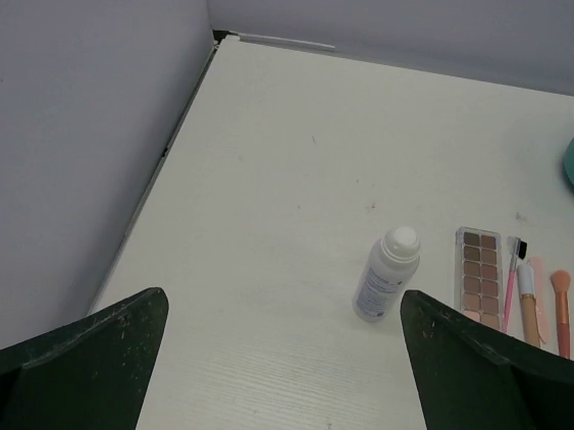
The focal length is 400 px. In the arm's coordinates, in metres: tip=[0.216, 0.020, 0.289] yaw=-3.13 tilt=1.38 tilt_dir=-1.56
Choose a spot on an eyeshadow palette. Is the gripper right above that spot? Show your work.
Eyeshadow palette: at (478, 255)
Going straight down, the gripper lands at: (287, 404)
Error right in the picture ≈ 0.227 m
Error up in the picture ≈ 0.171 m
Picture right, in the arm's axes = (cos(yaw), sin(yaw)) = (cos(-3.13), sin(-3.13)) = (-1.000, -0.012)
Picture up, in the arm's axes = (-sin(yaw), cos(yaw)) = (0.012, -1.000)
Move = error right · picture right + error up · picture up = 0.227 · (-1.000, -0.012) + 0.171 · (0.012, -1.000) = (-0.225, -0.174) m
Target = tip + move = (0.216, 0.020) + (-0.225, -0.174) = (-0.009, -0.154) m
Length of the move = √((-0.225)² + (-0.174)²) = 0.284 m
Lined up (within 0.02 m)? 0.284 ≥ 0.02, so no
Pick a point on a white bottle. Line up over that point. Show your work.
White bottle: at (395, 259)
Going straight down, the gripper lands at: (287, 404)
Error right in the picture ≈ 0.084 m
Error up in the picture ≈ 0.091 m
Picture right, in the arm's axes = (cos(yaw), sin(yaw)) = (cos(-3.13), sin(-3.13)) = (-1.000, -0.012)
Picture up, in the arm's axes = (-sin(yaw), cos(yaw)) = (0.012, -1.000)
Move = error right · picture right + error up · picture up = 0.084 · (-1.000, -0.012) + 0.091 · (0.012, -1.000) = (-0.083, -0.092) m
Target = tip + move = (0.216, 0.020) + (-0.083, -0.092) = (0.133, -0.072) m
Length of the move = √((-0.083)² + (-0.092)²) = 0.124 m
Lined up before moving (within 0.02 m)? 0.124 ≥ 0.02, so no
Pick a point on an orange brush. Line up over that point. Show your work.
Orange brush: at (560, 279)
Going straight down, the gripper lands at: (287, 404)
Error right in the picture ≈ 0.319 m
Error up in the picture ≈ 0.140 m
Picture right, in the arm's axes = (cos(yaw), sin(yaw)) = (cos(-3.13), sin(-3.13)) = (-1.000, -0.012)
Picture up, in the arm's axes = (-sin(yaw), cos(yaw)) = (0.012, -1.000)
Move = error right · picture right + error up · picture up = 0.319 · (-1.000, -0.012) + 0.140 · (0.012, -1.000) = (-0.317, -0.144) m
Target = tip + move = (0.216, 0.020) + (-0.317, -0.144) = (-0.101, -0.124) m
Length of the move = √((-0.317)² + (-0.144)²) = 0.348 m
Lined up before moving (within 0.02 m)? 0.348 ≥ 0.02, so no
